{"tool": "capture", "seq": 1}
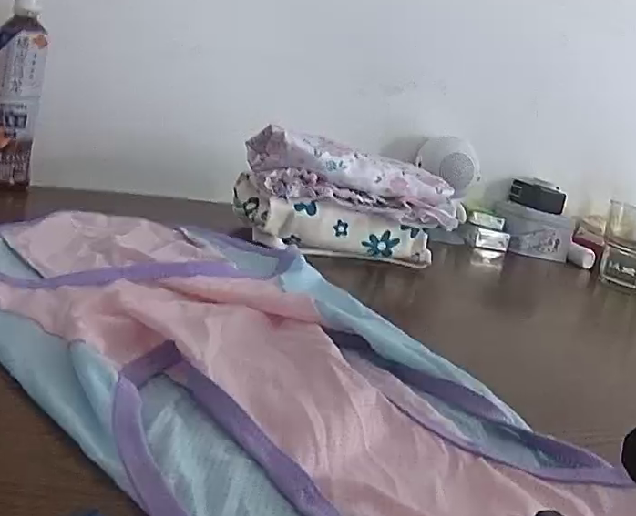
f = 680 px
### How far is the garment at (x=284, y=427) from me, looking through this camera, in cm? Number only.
27.2

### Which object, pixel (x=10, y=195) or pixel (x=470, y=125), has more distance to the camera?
pixel (x=470, y=125)

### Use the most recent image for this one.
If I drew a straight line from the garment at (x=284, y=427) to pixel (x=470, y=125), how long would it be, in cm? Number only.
71.8

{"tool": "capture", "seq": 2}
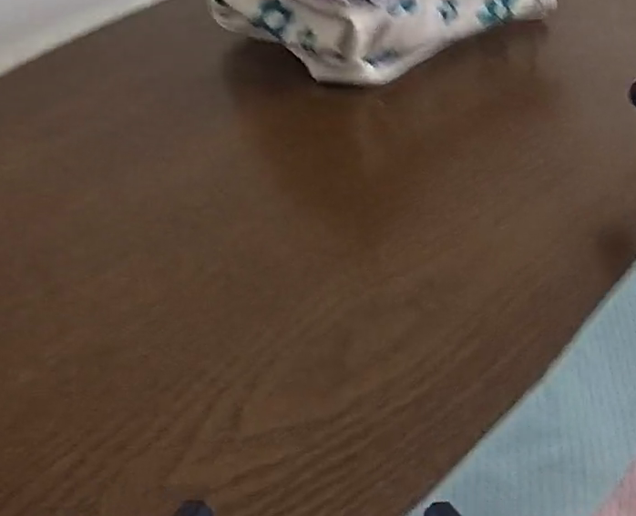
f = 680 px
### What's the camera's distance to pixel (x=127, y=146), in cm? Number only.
32.7

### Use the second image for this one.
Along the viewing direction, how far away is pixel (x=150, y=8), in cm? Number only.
46.6

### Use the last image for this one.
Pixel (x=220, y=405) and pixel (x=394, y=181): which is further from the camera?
pixel (x=394, y=181)

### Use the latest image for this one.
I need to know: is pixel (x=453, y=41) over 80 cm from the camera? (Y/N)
N.

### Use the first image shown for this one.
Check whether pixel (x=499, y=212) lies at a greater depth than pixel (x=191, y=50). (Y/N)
Y.

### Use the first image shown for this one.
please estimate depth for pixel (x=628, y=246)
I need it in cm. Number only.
82.8

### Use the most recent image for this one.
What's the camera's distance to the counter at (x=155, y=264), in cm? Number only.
26.1

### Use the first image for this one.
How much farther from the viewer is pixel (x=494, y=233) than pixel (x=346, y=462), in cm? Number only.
61.2

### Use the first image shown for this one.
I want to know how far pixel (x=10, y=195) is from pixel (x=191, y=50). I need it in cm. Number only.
27.0

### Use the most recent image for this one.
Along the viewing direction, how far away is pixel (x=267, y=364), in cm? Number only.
22.0

